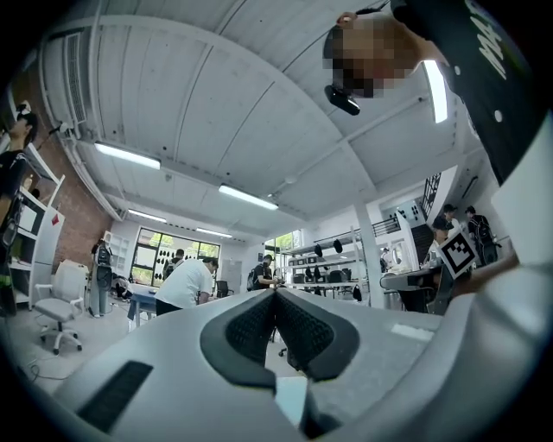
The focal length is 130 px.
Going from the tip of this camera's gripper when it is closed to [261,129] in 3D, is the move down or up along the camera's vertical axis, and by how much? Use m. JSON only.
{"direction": "up", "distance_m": 1.315}

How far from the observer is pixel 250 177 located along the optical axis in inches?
94.62

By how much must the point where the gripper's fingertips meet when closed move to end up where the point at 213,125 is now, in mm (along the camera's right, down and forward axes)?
(-841, -1360, 1316)

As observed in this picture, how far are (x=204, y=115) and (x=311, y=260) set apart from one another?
337.2cm

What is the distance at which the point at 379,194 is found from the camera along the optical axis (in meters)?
2.37

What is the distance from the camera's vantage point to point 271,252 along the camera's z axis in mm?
6206

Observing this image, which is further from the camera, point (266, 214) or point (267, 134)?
point (266, 214)

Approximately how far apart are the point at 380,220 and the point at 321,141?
26.907 feet

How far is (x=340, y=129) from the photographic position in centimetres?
147.6

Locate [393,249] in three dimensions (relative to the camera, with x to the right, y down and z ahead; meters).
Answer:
(6.559, 1.502, 5.738)

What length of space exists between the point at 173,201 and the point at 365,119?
443.1 centimetres

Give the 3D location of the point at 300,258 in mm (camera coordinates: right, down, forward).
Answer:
(630, 937, 3250)

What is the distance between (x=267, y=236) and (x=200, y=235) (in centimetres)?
284.0

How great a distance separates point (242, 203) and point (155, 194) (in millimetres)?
2410

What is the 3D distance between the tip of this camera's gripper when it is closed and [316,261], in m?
3.02

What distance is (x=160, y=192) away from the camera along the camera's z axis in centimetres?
261.2

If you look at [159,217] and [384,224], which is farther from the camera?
[384,224]

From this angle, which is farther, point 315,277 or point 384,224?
point 384,224

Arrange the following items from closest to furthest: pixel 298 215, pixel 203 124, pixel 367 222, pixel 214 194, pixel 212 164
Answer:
pixel 203 124
pixel 212 164
pixel 367 222
pixel 214 194
pixel 298 215

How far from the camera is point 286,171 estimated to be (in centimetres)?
227.5

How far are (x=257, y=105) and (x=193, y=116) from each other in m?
0.85

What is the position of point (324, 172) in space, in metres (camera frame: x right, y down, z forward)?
(0.920, -0.946, 2.292)

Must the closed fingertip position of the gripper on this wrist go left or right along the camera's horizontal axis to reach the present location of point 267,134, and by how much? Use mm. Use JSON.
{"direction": "left", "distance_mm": 123}

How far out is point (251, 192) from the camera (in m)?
2.83

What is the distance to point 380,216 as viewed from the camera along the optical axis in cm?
711.9

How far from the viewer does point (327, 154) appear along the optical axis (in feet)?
5.80

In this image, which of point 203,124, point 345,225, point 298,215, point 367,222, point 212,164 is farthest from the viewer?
point 345,225
